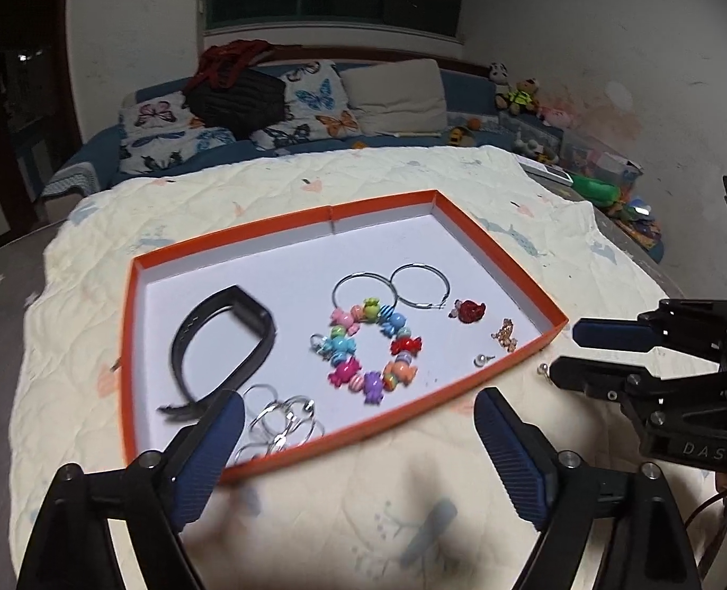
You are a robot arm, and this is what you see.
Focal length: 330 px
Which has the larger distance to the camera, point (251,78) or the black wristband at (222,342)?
point (251,78)
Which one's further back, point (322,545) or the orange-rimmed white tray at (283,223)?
the orange-rimmed white tray at (283,223)
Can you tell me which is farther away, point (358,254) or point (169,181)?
point (169,181)
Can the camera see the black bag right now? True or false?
true
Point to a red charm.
(469,311)
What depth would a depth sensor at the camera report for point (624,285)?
around 11.6 inches
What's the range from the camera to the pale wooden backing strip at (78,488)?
No pale wooden backing strip in view, so I can't say.
